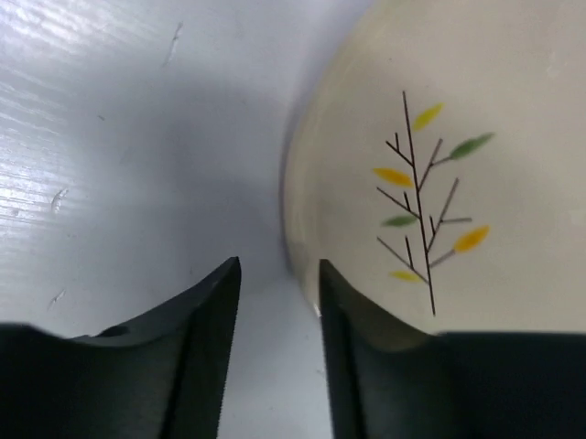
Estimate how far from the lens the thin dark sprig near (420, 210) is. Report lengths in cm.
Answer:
Looks like 16.9 cm.
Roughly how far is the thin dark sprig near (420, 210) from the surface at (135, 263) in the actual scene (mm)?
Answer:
Best guess: 127 mm.
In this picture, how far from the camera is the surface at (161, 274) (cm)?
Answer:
The depth is 14.7 cm.
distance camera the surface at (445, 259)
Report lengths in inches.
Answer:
That's 7.0 in.
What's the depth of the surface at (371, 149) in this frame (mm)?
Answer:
About 157 mm from the camera.
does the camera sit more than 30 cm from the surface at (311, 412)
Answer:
No.
